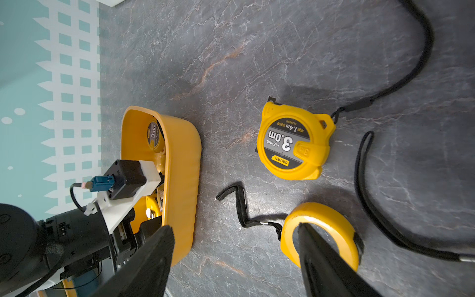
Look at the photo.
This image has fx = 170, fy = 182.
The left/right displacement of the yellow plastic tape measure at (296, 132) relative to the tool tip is 0.050m to the right.
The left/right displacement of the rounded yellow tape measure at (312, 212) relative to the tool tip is 0.064m to the right.
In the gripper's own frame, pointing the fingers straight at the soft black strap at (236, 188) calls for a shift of 0.002m to the right and 0.055m down.
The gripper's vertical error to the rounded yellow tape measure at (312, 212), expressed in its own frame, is 0.021m down.
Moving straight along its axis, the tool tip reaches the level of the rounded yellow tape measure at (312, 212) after 0.037m.
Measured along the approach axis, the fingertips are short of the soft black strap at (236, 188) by 0.105m.
